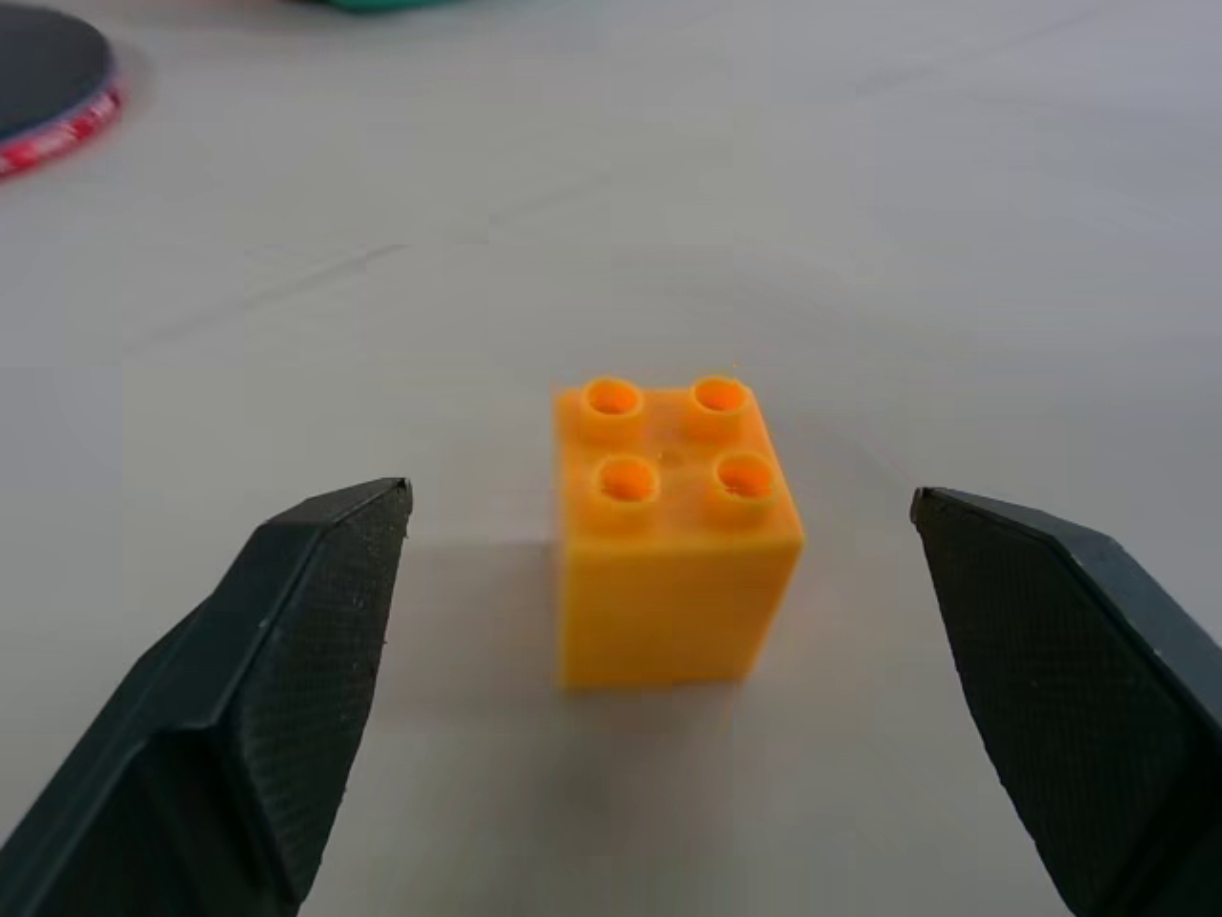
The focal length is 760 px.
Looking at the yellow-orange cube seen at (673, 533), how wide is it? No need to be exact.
Approximately 0.03 meters.
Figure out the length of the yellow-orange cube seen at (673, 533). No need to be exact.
Approximately 0.05 meters.
